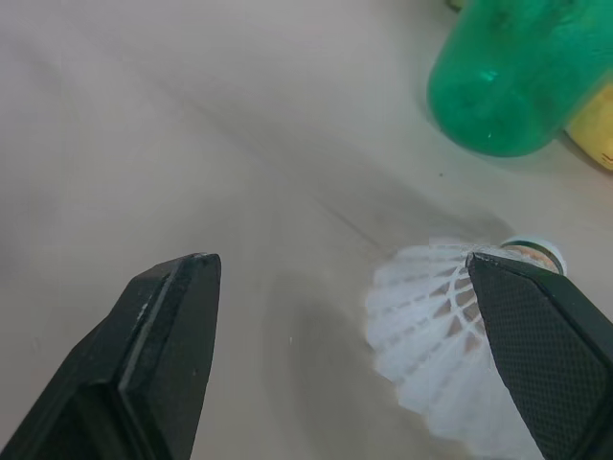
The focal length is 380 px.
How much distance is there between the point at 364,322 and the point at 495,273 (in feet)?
0.189

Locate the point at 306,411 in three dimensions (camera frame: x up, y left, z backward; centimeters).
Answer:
(-5.6, 0.1, -11.6)

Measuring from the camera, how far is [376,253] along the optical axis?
15.1 centimetres

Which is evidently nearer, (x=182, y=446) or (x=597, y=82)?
(x=182, y=446)

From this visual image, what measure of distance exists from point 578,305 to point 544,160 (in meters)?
0.155

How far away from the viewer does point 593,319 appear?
6.4 cm

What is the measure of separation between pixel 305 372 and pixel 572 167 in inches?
6.87

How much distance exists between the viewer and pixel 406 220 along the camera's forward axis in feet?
0.528

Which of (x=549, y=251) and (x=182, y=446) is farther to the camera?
(x=549, y=251)

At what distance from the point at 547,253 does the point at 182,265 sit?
13.7 centimetres

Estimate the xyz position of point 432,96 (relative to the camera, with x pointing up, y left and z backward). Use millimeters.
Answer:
(66, -61, -184)

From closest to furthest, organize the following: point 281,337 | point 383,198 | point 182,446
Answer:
point 182,446, point 281,337, point 383,198

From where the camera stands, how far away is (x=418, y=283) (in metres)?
0.145

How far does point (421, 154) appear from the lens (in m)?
0.183

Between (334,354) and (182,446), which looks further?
(334,354)

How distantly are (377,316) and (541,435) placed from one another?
0.232ft

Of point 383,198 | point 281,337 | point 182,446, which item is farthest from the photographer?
point 383,198

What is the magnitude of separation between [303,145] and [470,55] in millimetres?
81

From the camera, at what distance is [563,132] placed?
0.202 m

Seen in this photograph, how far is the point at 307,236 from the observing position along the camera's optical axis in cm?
15.0

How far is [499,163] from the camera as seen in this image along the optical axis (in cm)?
18.9

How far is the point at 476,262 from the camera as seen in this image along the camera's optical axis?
3.91 inches

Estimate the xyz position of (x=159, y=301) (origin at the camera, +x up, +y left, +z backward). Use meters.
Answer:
(-0.013, 0.026, -0.066)
